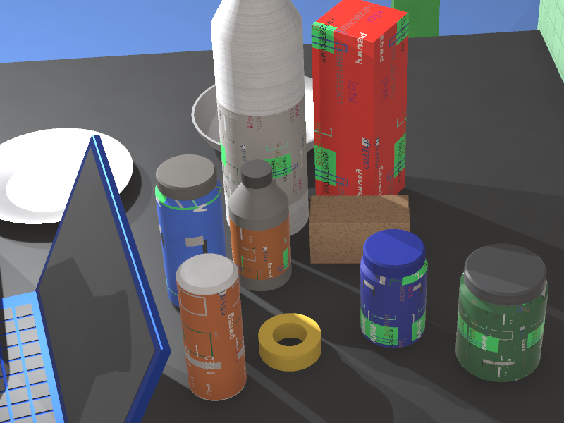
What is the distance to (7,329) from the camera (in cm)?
118.4

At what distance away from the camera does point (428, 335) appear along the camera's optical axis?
1174 mm

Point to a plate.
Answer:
[50, 172]

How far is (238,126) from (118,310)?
0.281 meters

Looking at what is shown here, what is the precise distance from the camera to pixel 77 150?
1.430 meters

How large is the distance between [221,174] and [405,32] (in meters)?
0.282

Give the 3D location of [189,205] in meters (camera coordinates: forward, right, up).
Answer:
(1.131, -0.084, 0.005)

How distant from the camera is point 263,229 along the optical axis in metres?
1.187

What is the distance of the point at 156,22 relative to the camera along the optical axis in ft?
10.910

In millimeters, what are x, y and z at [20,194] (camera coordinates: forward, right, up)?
(1374, -288, 19)

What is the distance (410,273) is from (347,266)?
16.0 centimetres

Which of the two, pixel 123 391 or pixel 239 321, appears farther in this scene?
pixel 239 321

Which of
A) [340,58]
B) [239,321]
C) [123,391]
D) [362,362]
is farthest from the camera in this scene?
[340,58]

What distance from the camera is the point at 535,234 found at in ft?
4.228

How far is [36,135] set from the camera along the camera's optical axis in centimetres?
144.3

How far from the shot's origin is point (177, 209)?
3.717 feet

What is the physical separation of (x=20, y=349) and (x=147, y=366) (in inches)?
10.76

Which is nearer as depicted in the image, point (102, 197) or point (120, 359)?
point (120, 359)

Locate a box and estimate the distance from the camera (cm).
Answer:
[359, 99], 123.8 cm
